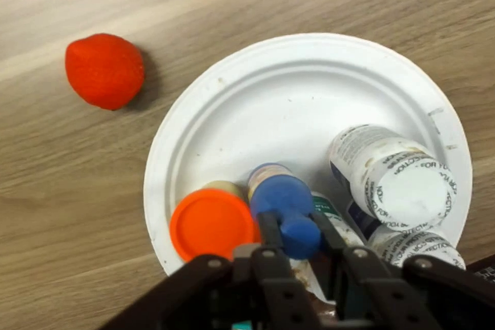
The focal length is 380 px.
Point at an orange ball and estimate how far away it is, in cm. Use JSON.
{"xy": [105, 72], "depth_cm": 21.0}
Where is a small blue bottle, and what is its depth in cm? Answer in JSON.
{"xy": [282, 197], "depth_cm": 18.1}
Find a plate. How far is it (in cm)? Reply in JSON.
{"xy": [300, 97], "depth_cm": 25.0}
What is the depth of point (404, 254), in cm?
19.3
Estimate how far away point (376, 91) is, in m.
0.240
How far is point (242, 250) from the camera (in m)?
0.136
